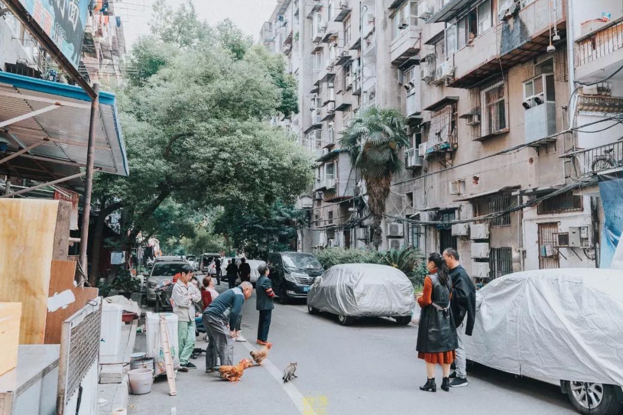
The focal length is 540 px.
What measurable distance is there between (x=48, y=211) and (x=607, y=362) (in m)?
5.65

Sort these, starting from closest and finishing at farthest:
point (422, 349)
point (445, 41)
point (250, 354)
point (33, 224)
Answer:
1. point (33, 224)
2. point (422, 349)
3. point (250, 354)
4. point (445, 41)

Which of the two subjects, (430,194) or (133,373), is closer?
(133,373)

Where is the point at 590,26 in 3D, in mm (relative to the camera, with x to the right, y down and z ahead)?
(7445, -4846, 14232)

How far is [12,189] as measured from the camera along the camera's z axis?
11.9 metres

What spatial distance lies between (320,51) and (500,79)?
22.8m

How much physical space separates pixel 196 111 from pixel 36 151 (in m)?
6.44

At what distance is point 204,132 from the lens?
1541 cm

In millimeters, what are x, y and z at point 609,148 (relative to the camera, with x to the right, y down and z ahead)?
(7767, -1535, 13899)

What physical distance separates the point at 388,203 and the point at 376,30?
915 cm

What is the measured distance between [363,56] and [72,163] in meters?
22.0

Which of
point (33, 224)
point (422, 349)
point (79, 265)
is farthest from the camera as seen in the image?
point (422, 349)

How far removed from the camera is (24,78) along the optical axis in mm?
6010

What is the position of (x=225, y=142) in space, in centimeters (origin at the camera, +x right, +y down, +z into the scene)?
(-247, -187, 1543)

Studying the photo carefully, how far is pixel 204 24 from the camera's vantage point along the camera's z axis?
30.1m

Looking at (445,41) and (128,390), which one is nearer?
(128,390)

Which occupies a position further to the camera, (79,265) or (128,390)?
(128,390)

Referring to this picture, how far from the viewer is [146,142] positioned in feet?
52.1

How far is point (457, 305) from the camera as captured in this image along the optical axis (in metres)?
7.51

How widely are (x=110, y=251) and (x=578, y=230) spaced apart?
77.3 ft

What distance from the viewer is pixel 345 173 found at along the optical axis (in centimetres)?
3254

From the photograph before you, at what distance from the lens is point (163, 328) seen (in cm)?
768

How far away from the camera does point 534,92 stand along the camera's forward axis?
16.9 metres
